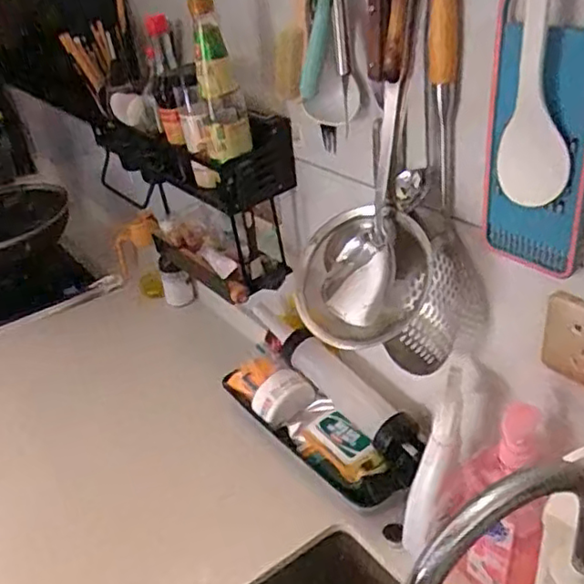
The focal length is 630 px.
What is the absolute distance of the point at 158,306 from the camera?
4.471 ft

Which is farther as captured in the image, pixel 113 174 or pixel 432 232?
pixel 113 174

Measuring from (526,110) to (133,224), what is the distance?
0.885m

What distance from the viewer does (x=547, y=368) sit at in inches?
26.03

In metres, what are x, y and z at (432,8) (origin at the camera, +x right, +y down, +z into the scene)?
(0.129, -0.261, 0.580)

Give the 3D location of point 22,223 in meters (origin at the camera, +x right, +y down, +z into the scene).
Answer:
(-0.621, -0.157, 1.429)

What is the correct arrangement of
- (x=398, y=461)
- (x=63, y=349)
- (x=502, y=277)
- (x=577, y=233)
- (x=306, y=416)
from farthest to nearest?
(x=63, y=349) → (x=306, y=416) → (x=398, y=461) → (x=502, y=277) → (x=577, y=233)

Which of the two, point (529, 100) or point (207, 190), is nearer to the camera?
point (529, 100)

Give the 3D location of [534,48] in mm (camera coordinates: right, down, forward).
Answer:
(193, -194, 505)

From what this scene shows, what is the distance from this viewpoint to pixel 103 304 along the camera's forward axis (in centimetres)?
136.7

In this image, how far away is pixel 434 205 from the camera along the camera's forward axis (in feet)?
2.282

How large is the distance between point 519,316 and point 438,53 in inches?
10.99

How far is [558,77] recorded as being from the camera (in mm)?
514

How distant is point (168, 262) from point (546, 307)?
80.3cm

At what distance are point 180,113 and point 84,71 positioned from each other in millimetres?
307

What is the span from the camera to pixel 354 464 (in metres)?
0.879

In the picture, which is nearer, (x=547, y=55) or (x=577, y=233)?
(x=547, y=55)

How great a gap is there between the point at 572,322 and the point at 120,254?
3.211 feet

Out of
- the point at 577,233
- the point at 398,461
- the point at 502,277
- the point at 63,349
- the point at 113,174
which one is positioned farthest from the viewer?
the point at 63,349

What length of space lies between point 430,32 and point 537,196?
18.2 centimetres

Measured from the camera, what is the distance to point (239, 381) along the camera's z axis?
1025mm

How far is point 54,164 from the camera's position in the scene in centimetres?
172.1

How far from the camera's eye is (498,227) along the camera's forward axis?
627 millimetres
